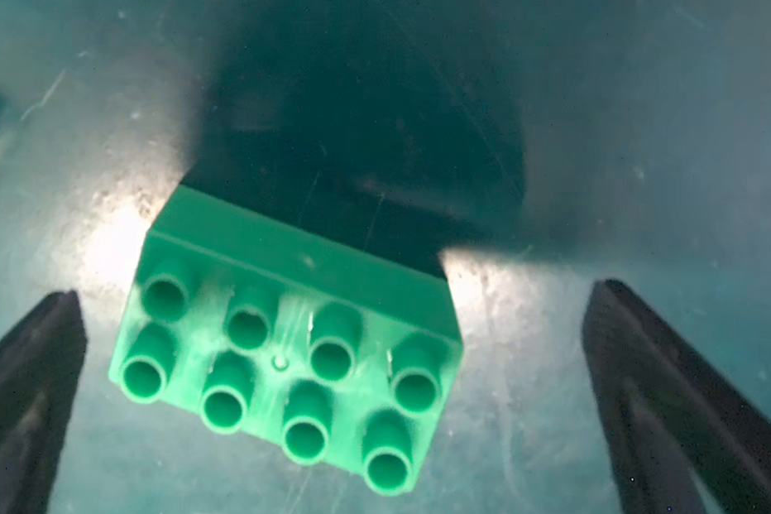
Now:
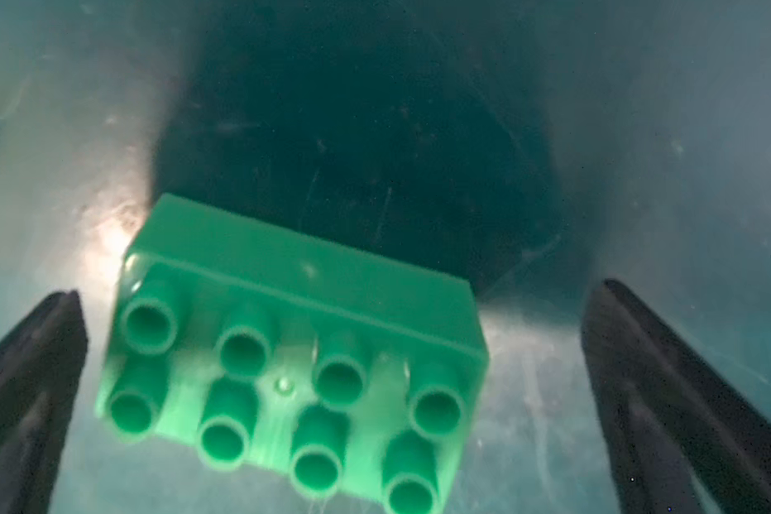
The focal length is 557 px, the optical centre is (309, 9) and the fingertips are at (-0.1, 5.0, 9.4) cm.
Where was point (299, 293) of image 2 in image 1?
[299, 280]
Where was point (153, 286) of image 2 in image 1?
[169, 264]
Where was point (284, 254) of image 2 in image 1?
[287, 246]
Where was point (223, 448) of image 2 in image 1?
[224, 414]
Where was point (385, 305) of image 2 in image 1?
[374, 297]
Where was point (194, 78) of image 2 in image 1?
[214, 83]
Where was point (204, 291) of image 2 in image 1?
[214, 272]
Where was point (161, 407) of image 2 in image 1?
[169, 375]
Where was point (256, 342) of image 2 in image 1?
[258, 319]
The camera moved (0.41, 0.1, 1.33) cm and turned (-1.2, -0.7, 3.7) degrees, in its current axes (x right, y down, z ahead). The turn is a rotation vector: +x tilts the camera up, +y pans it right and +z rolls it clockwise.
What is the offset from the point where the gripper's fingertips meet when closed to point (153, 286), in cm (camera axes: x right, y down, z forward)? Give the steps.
In image 1: (169, 264)
Lens distortion: small
Without the rotation = (169, 264) rotated by (1.2, 0.7, -3.7) degrees = (194, 257)
Parallax in x = 194 - 153 = 41 px
Pixels from centre = 194 - 309 = -115 px
Depth = (focal length * move right - pixels from centre * move ahead) / parallax = (557 * 0.41 - (-115) * 1.33) / 41 = (228.37 - (-152.95)) / 41 = 381.32 / 41 = 9.3 cm
Right of the camera: about -2.6 cm
Down from the camera: about 4.3 cm
From the fingertips = (right, down, depth) - fingertips = (-2.6, 4.3, 9.3) - (-0.1, 5.0, 9.4) = (-2.5, -0.7, -0.1) cm
Between the fingers? maybe
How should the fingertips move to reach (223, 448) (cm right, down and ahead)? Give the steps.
In image 1: (224, 414)
Lens distortion: small
Without the rotation = (224, 414) rotated by (1.2, 0.7, -3.7) degrees = (258, 400)
Parallax in y = 400 - 448 = -48 px
Pixels from centre = 400 - 9 = 391 px
Depth = (focal length * move down - pixels from centre * move ahead) / parallax = (557 * 0.1 - 391 * 1.33) / (-48) = (55.7 - 520.03) / (-48) = -464.33 / (-48) = 9.7 cm
Right of the camera: about -1.5 cm
Down from the camera: about 7.2 cm
From the fingertips = (right, down, depth) - fingertips = (-1.5, 7.2, 9.7) - (-0.1, 5.0, 9.4) = (-1.4, 2.2, 0.3) cm
Between the fingers? no
